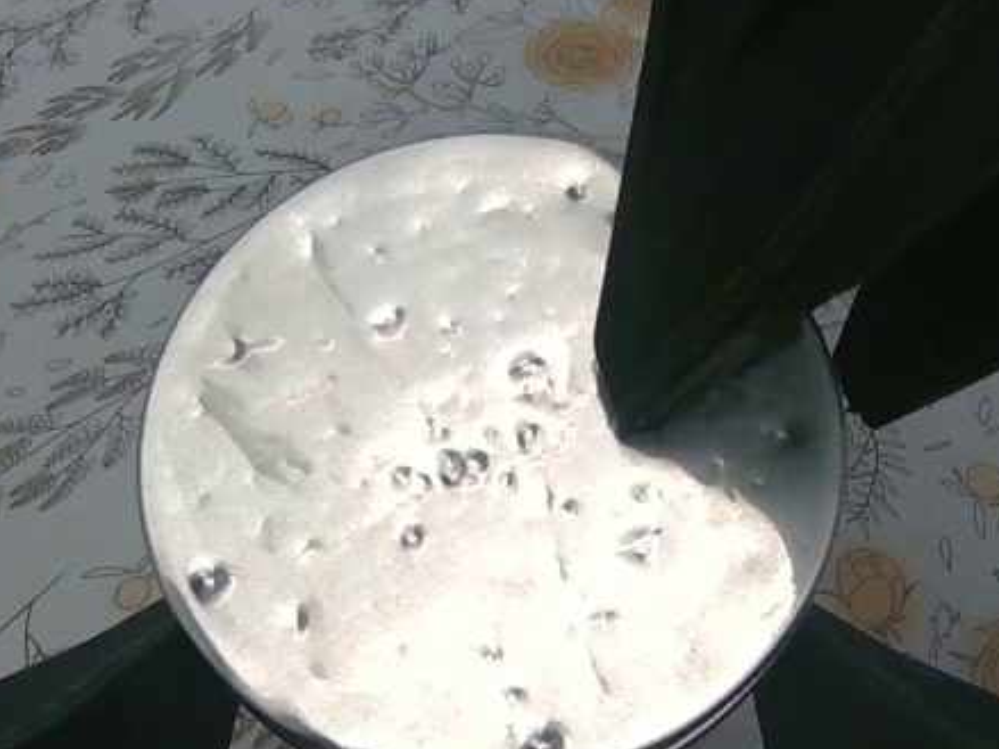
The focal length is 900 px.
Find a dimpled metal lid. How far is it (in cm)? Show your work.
Pixel: (415, 542)
Edge pixels: (220, 265), (743, 690)
Apparent span = √((743 - 220)² + (690 - 265)²) = 674 px
Actual span ≈ 8.0 cm
Depth = focal length · actual span / apparent span = 900 · 8.0 / 674 = 10.7 cm
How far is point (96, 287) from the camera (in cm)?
25.8
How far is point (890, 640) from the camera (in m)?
0.201
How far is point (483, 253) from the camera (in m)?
0.111
